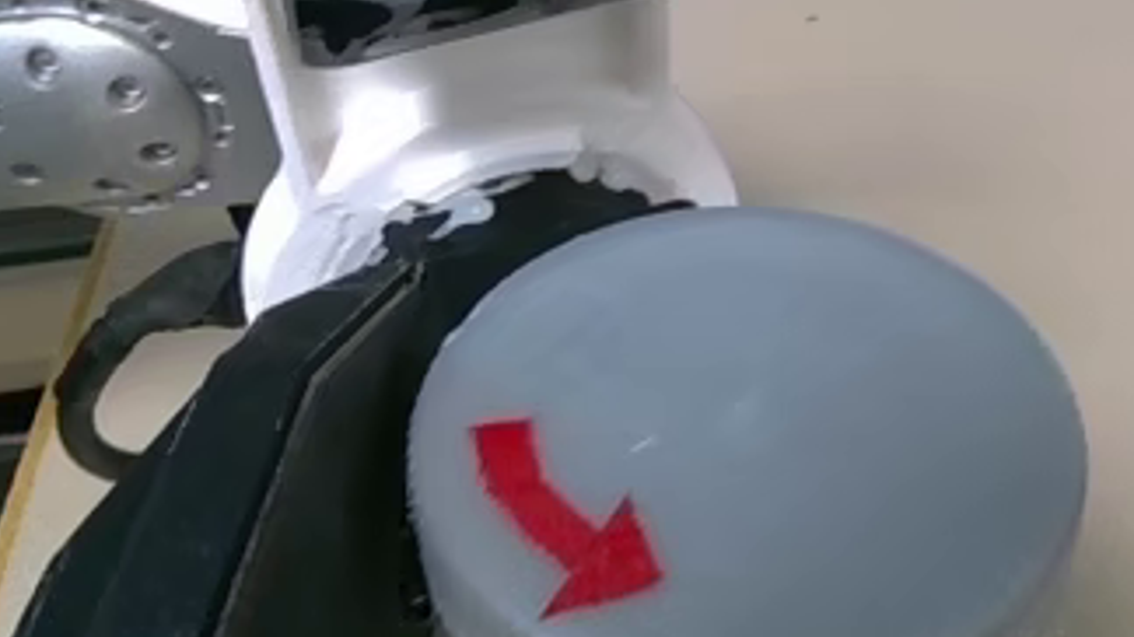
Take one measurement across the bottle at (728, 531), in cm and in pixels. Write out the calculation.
Real size: about 4.8 cm
Edge pixels: (406, 476), (1064, 589)
Apparent size = sqrt((1064 - 406)^2 + (589 - 476)^2) = 668 px
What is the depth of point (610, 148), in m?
0.165
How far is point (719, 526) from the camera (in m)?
0.098
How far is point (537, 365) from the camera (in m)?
0.109
